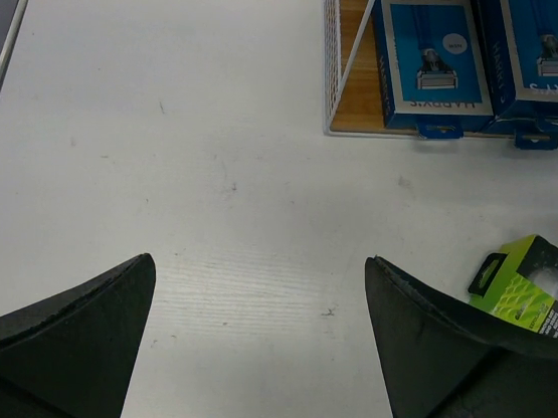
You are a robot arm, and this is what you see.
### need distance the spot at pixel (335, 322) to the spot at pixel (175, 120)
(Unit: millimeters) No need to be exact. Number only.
289

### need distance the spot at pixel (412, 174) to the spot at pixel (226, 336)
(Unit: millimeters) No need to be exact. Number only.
272

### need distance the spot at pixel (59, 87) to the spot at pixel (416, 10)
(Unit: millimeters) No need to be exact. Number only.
432

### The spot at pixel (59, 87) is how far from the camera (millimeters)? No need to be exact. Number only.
467

